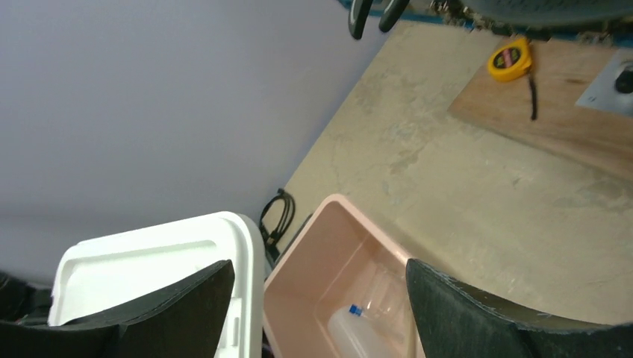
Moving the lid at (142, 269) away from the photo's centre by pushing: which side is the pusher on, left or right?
right
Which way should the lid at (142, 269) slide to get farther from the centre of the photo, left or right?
left
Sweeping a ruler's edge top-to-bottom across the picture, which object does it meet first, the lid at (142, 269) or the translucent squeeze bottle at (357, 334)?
the lid
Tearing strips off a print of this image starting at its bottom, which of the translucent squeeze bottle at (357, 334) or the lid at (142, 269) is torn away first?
the translucent squeeze bottle
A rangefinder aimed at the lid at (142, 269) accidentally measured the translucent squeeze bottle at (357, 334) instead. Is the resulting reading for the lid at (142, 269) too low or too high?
too high
